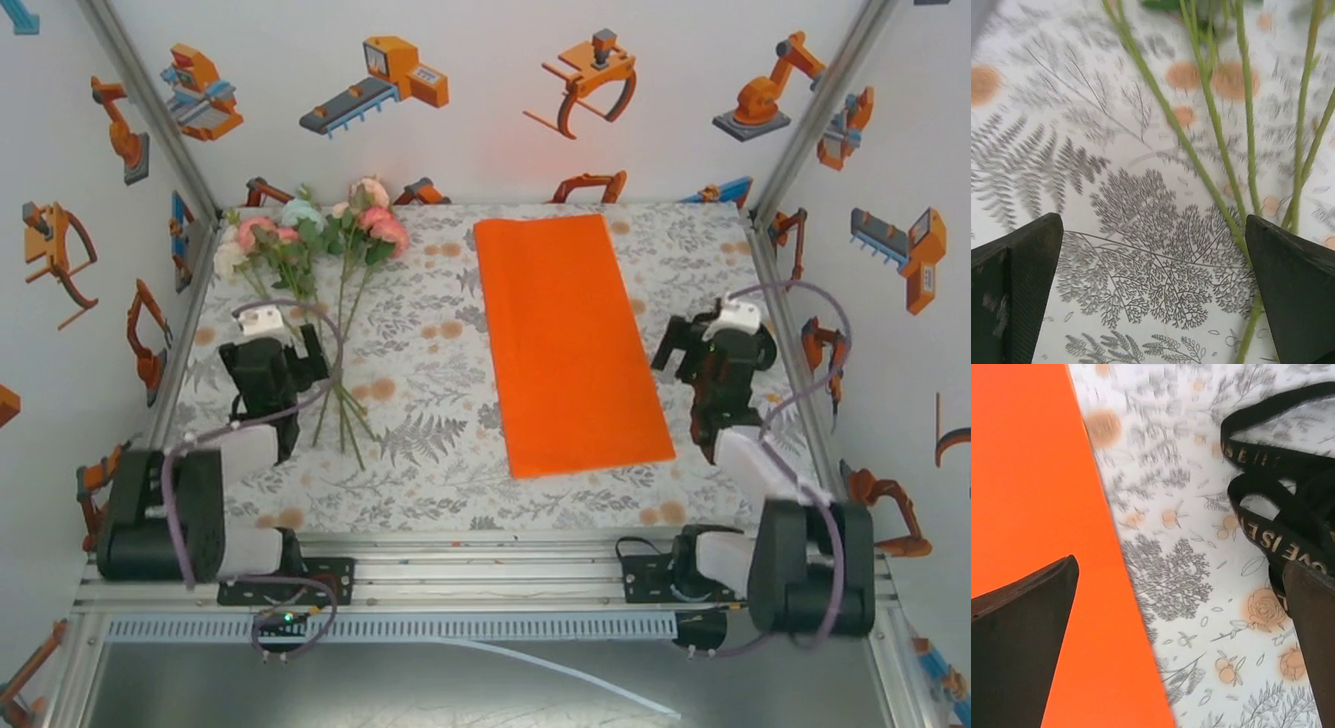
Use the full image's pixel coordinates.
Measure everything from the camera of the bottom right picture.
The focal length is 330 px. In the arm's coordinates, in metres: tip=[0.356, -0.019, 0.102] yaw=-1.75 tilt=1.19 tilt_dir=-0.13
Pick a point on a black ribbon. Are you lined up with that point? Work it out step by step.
Black ribbon: pixel (1327, 504)
Spot straight below the gripper: (1197, 592)
Offset right in the image ≈ 0.094 m
Offset up in the image ≈ 0.061 m
Image right, in the arm's axes = (cos(yaw), sin(yaw)) = (cos(-1.75), sin(-1.75)) = (-0.178, -0.984)
Image up, in the arm's axes = (-sin(yaw), cos(yaw)) = (0.984, -0.178)
Move = offset right * image right + offset up * image up = 0.094 * (-0.178, -0.984) + 0.061 * (0.984, -0.178) = (0.043, -0.103) m
New position = tip + move = (0.356, -0.019) + (0.043, -0.103) = (0.399, -0.122) m
Distance to move = sqrt(0.043^2 + (-0.103)^2) = 0.112 m
Lined up (within 0.02 m)? 0.112 >= 0.02, so no
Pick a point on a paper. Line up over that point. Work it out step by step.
Paper: pixel (995, 466)
Spot straight below the gripper: (1197, 592)
Offset right in the image ≈ -0.178 m
Offset up in the image ≈ 0.110 m
Image right, in the arm's axes = (cos(yaw), sin(yaw)) = (cos(-1.75), sin(-1.75)) = (-0.178, -0.984)
Image up, in the arm's axes = (-sin(yaw), cos(yaw)) = (0.984, -0.178)
Move = offset right * image right + offset up * image up = -0.178 * (-0.178, -0.984) + 0.110 * (0.984, -0.178) = (0.140, 0.156) m
New position = tip + move = (0.356, -0.019) + (0.140, 0.156) = (0.496, 0.137) m
Distance to move = sqrt(0.140^2 + 0.156^2) = 0.210 m
Lined up to begin with (within 0.02 m)? 0.210 >= 0.02, so no
